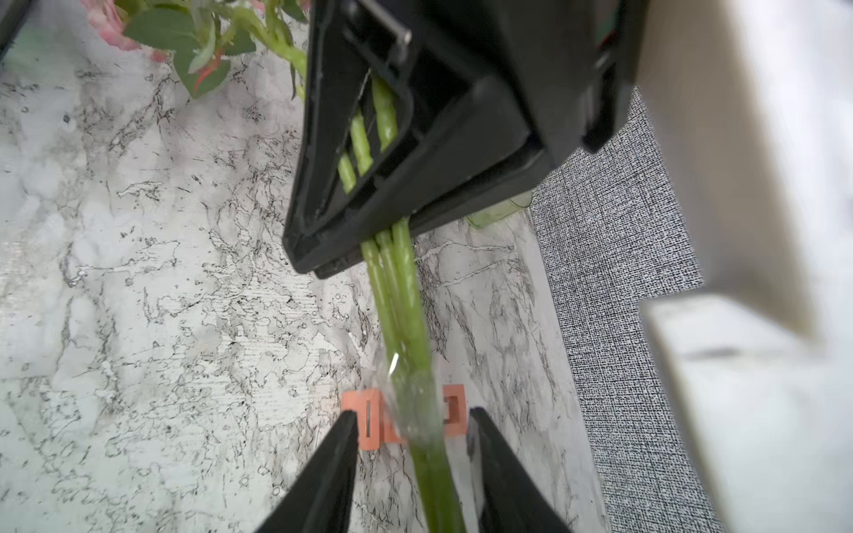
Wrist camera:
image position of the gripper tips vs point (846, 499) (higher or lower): Higher.
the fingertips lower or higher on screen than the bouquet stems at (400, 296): Lower.
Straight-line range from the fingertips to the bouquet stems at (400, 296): 2 in.
